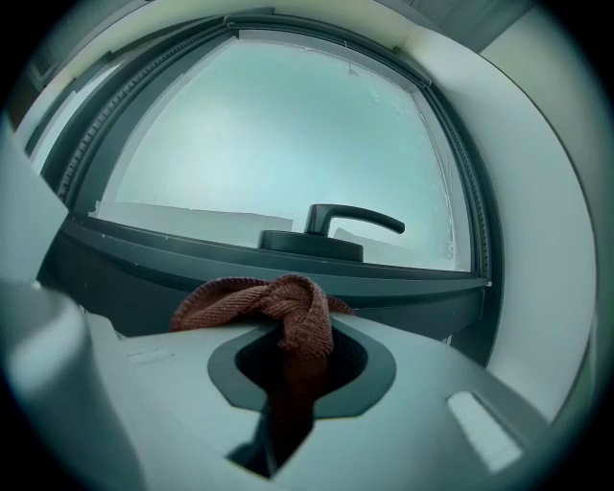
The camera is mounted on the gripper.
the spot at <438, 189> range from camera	11.6 inches
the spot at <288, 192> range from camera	7.4 inches
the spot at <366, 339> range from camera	2.4 inches
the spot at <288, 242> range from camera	5.5 inches
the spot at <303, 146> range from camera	8.1 inches
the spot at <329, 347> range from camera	2.6 inches
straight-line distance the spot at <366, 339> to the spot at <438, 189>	17.2 inches
